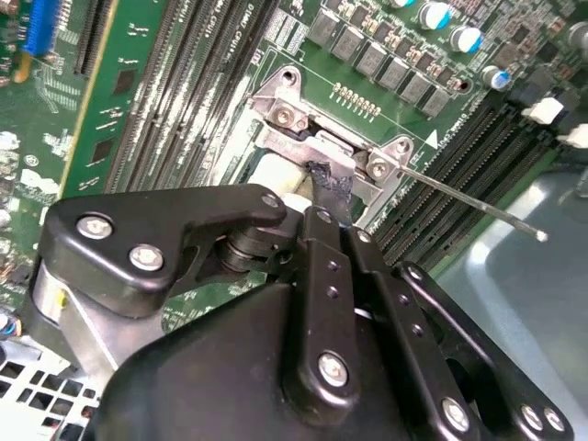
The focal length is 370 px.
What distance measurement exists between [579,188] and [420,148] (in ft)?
0.214

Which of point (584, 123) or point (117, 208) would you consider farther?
point (584, 123)

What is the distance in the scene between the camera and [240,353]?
6.4 centimetres

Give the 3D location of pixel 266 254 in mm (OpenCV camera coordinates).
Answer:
(-8, 11, 111)

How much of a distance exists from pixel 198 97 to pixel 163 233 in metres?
0.085

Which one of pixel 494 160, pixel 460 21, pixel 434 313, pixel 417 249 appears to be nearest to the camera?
pixel 434 313

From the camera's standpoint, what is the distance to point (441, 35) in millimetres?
132

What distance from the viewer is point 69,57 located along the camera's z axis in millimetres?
138

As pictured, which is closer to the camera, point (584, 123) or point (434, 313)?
point (434, 313)

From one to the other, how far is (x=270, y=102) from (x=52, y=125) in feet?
0.305

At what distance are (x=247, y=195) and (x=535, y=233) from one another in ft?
0.254

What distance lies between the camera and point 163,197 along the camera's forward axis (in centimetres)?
8.8

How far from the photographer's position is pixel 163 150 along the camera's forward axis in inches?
6.07

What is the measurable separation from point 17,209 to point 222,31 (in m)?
0.131

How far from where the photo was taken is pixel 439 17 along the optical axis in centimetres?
12.3

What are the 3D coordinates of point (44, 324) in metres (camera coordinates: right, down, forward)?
(-0.051, 0.022, 0.075)

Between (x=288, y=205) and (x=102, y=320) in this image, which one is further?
(x=288, y=205)

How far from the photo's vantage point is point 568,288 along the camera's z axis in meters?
0.136

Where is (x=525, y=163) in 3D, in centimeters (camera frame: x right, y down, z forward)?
(10.1, -2.4, 15.6)

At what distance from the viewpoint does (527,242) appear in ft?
0.528

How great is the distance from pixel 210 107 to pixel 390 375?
11.7 cm

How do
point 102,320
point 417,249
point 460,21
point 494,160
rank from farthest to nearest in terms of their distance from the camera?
point 417,249 → point 494,160 → point 460,21 → point 102,320

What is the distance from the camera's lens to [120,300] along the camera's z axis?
66 millimetres
